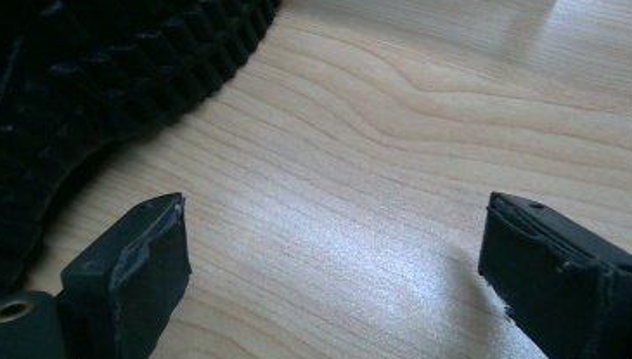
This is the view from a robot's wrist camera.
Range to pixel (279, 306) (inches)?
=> roughly 4.3 inches
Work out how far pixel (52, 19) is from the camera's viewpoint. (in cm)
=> roughly 9.5 centimeters
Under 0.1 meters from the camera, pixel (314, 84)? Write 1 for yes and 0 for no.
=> 0
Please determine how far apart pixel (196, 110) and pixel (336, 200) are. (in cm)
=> roughly 6.9 centimeters
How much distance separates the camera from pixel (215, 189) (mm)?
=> roughly 131 millimeters
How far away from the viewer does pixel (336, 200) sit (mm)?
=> roughly 125 millimeters
